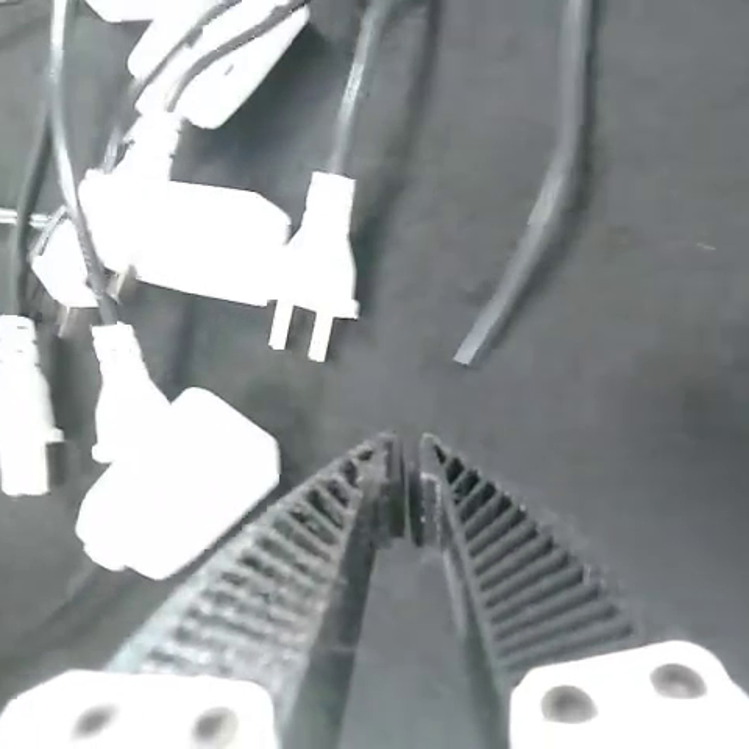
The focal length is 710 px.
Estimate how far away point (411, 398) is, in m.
0.20
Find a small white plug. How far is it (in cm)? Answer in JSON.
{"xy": [21, 428], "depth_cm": 20.4}
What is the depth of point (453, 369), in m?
0.20
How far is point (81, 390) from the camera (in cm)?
22.1
